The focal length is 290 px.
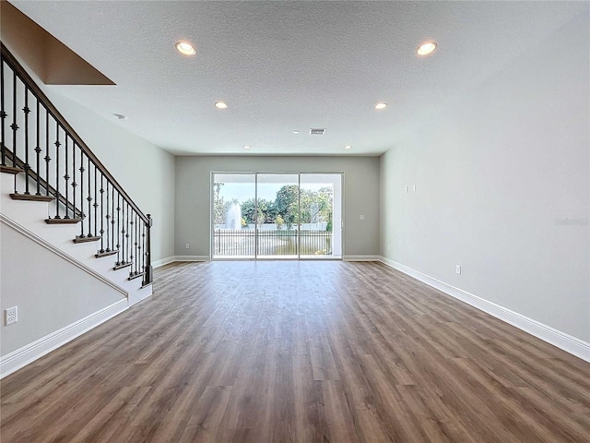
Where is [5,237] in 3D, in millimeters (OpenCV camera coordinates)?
(-2071, 115, 2092)

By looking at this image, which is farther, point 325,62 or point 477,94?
point 477,94

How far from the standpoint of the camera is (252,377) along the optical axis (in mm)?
2059

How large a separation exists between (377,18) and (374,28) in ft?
0.38

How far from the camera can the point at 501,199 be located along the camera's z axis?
3279mm

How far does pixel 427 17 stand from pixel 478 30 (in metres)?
0.56

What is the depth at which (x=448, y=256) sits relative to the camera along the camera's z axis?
439cm

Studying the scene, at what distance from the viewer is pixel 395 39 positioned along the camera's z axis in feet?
8.73

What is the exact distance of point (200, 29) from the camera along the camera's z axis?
256 centimetres

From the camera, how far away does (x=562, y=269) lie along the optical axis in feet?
8.42

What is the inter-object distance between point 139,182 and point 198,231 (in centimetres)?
218

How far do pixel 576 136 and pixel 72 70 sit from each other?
5.50 metres

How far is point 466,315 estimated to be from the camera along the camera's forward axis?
3.41 m

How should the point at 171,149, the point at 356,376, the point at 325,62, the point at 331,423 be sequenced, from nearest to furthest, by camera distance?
the point at 331,423 → the point at 356,376 → the point at 325,62 → the point at 171,149

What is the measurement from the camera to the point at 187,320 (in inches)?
127

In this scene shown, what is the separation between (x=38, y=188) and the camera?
247cm

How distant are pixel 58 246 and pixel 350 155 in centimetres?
657

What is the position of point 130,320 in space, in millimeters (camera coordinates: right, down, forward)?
(-1810, 1090, 3221)

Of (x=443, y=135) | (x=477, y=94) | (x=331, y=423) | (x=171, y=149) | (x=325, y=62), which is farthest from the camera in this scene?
(x=171, y=149)

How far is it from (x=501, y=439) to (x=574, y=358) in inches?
58.2

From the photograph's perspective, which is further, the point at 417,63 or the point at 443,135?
the point at 443,135

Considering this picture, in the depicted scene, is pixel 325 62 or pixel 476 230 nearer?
pixel 325 62

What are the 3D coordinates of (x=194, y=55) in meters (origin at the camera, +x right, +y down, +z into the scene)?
(-1.02, -1.67, 2.95)
